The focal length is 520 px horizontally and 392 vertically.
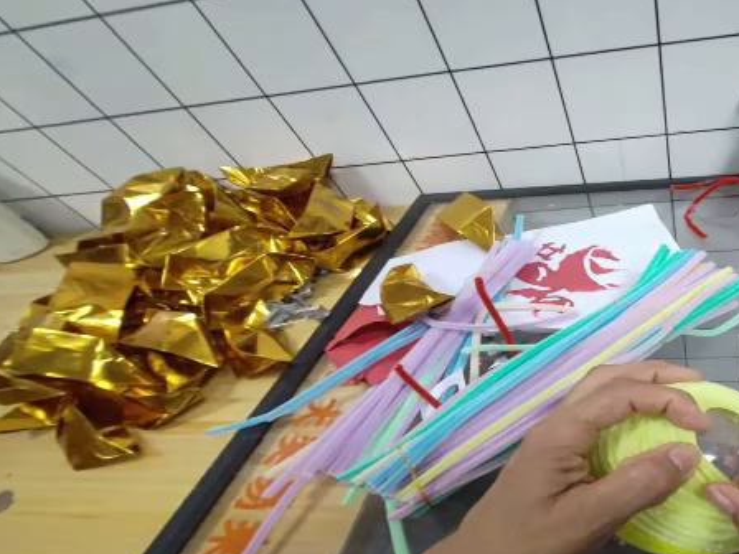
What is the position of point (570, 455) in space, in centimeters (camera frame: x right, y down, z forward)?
(6.9, 8.8, 17.7)

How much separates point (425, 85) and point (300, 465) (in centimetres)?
46.5

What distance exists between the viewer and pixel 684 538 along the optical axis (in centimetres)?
15.6

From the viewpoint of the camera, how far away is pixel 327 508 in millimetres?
342

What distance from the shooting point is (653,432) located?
0.174 metres

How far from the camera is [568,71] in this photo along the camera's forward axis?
0.498m

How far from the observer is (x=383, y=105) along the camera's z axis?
612 millimetres

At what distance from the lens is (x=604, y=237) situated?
471mm

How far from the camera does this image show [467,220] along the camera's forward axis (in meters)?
0.531

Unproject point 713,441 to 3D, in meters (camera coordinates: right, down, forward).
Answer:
(0.127, 0.084, 0.164)

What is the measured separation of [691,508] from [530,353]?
0.596 ft

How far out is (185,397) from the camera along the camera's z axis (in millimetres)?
481

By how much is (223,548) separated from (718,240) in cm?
60.0

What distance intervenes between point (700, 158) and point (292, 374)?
477mm

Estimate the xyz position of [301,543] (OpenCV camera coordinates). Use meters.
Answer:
(-0.044, 0.214, 0.330)

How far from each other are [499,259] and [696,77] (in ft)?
0.930

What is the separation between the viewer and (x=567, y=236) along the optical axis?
497 mm
